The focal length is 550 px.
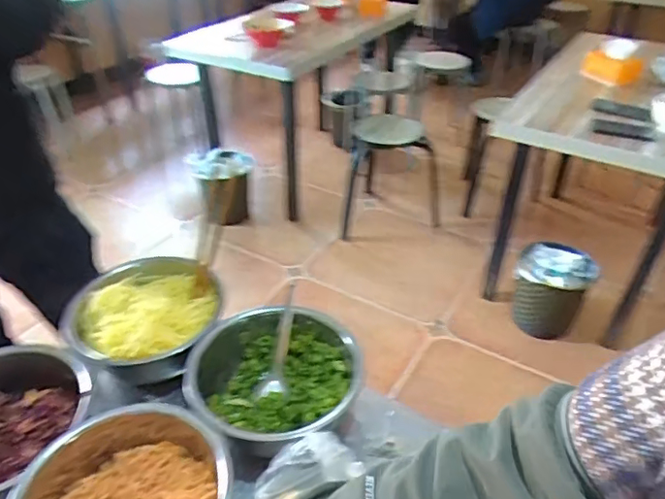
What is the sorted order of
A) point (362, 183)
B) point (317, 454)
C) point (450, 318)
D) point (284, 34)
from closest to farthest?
1. point (317, 454)
2. point (450, 318)
3. point (284, 34)
4. point (362, 183)

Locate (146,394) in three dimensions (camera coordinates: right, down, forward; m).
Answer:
(-0.236, 0.184, 0.703)

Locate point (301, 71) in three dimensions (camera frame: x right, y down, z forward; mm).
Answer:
(-134, -782, 2435)

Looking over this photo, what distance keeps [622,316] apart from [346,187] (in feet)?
4.30

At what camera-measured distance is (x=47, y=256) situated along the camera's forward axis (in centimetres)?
111.5

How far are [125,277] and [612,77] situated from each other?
5.611 ft

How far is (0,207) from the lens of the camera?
40.42 inches

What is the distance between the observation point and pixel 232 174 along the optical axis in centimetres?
251.0

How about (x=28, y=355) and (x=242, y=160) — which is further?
(x=242, y=160)

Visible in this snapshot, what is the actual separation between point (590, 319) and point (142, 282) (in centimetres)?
171.6

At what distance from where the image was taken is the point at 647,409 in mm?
267

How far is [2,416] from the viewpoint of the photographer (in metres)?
0.68

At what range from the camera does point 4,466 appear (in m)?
0.60

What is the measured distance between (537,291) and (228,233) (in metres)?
1.24

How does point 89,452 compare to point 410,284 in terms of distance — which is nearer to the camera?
point 89,452

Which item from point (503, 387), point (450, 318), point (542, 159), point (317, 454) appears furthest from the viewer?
point (542, 159)

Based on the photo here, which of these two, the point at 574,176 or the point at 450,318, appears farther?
the point at 574,176

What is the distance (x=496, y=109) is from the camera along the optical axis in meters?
2.16

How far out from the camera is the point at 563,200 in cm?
266.9

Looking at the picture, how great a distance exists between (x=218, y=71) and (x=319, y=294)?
1190 mm

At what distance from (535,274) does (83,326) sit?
4.895ft

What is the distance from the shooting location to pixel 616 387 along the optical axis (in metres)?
0.29

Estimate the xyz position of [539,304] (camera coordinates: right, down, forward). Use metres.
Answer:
(0.714, 0.189, 1.910)
